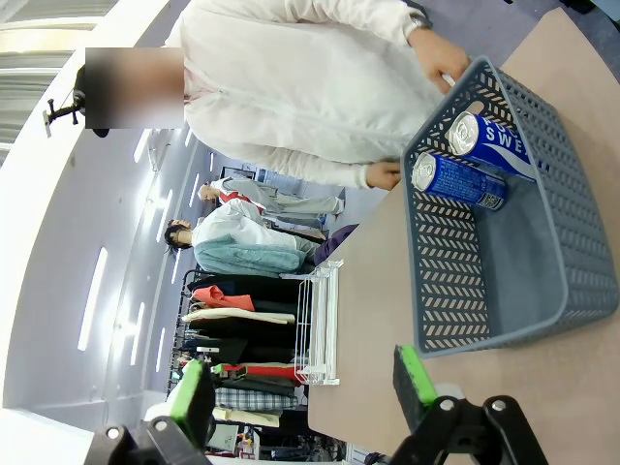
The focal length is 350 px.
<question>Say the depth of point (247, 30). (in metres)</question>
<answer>0.606 metres</answer>
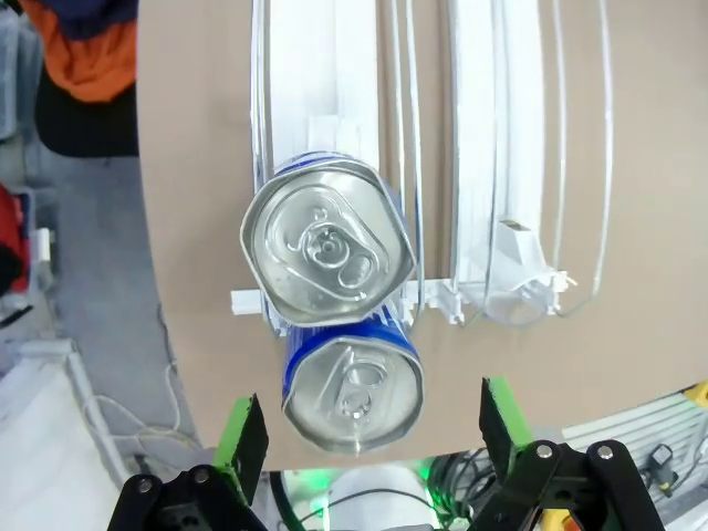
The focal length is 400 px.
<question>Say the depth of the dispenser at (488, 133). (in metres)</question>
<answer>0.241 metres</answer>
